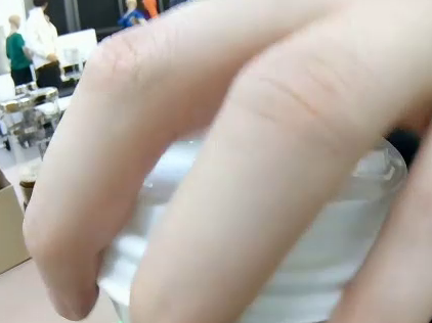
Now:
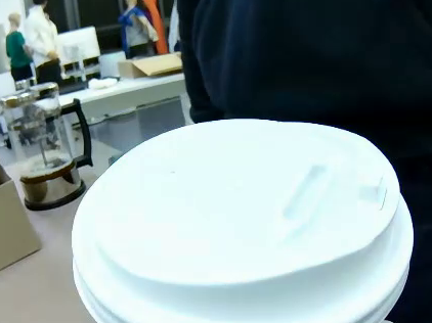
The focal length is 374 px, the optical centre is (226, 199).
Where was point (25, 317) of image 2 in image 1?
[24, 321]
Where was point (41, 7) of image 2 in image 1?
[41, 9]
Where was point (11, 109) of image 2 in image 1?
[11, 114]
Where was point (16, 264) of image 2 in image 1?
[16, 268]
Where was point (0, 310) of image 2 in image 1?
[0, 314]
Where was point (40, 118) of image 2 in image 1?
[39, 122]
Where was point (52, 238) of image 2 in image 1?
hidden
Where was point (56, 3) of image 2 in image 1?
[57, 5]
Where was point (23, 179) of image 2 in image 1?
[22, 183]
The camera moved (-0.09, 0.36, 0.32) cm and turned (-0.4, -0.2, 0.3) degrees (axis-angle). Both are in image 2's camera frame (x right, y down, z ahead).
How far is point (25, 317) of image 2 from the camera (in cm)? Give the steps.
Match in image 1: (24, 321)
Lens distortion: too large to triangulate
Estimated depth ~ 29.7 cm
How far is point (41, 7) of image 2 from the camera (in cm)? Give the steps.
Match in image 1: (41, 9)
Lens distortion: too large to triangulate
Estimated depth ~ 337.6 cm
